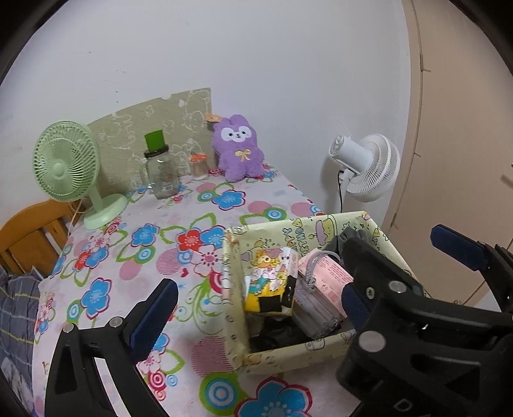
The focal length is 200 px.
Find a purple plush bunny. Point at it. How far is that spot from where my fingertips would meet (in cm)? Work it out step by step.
Where the fingertips would meet: at (258, 275), depth ≈ 13.1 cm
Purple plush bunny: at (239, 149), depth ≈ 52.5 cm
Ahead = object depth - fingertip depth = 52.5 - 13.1 = 39.4 cm
Right of the fingertips ≈ -5.4 cm
Down from the fingertips ≈ -24.4 cm
Total distance = √(ahead² + right² + down²) = √(39.4² + (-5.4)² + (-24.4)²) = 46.7 cm
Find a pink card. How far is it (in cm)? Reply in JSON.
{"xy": [324, 282], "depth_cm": 20.7}
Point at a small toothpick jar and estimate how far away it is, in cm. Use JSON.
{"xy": [199, 165], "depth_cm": 55.3}
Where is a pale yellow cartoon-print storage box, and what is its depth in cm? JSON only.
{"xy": [276, 354], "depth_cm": 11.9}
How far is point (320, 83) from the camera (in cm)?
58.8
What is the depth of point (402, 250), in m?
1.080
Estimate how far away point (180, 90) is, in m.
0.468
